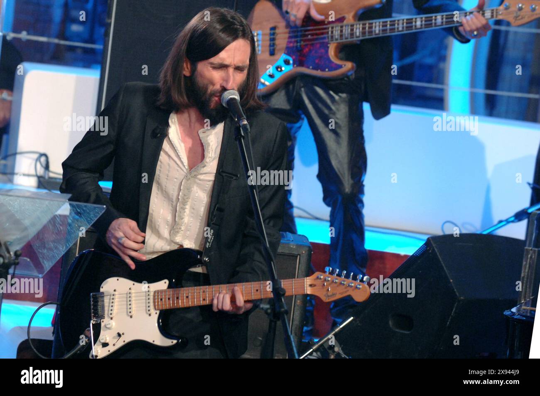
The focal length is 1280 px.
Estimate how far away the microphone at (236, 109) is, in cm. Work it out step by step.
Edges: (229, 90), (243, 134)
Physical span across the line of sight ≈ 16.1 cm
Span in pixels = √((243 − 229)² + (134 − 90)²) = 46 px
Depth = focal length × physical span ÷ span in pixels = 1280 × 16.1 ÷ 46 = 448.0 cm
